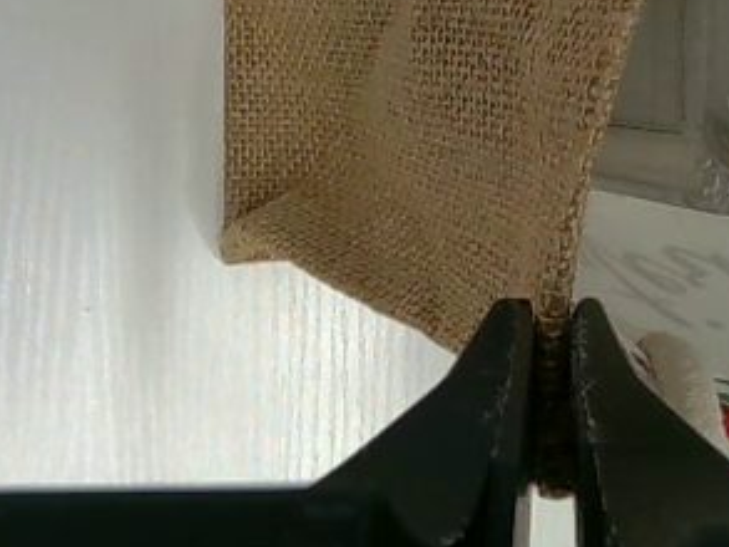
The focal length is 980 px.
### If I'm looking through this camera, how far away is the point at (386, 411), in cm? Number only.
29.5

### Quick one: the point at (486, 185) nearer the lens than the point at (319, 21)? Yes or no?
Yes

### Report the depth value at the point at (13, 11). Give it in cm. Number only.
23.6

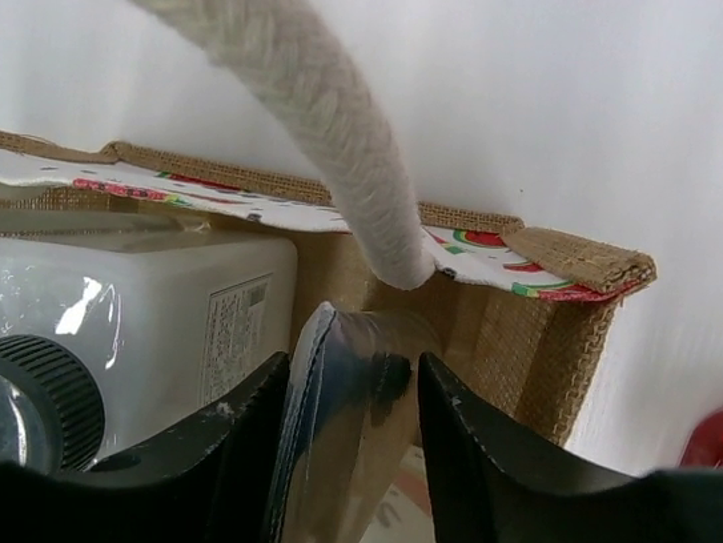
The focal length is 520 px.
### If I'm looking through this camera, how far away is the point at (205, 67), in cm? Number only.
27.0

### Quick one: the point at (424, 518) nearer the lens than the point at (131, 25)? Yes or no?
Yes

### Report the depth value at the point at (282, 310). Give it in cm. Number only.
25.2

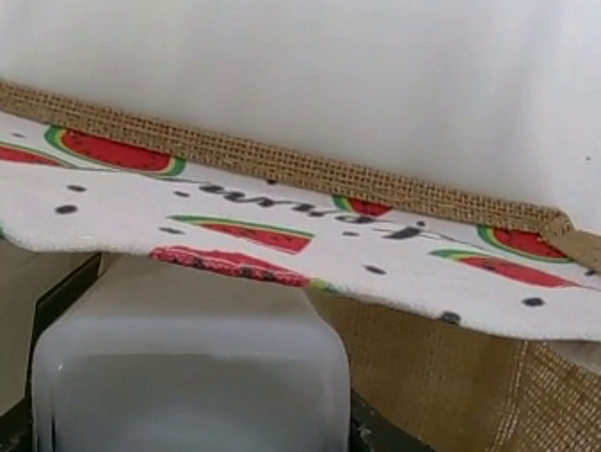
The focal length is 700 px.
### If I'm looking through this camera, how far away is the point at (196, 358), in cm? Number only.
9.4

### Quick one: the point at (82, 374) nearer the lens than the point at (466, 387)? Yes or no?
Yes

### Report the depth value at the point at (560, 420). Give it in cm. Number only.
20.2

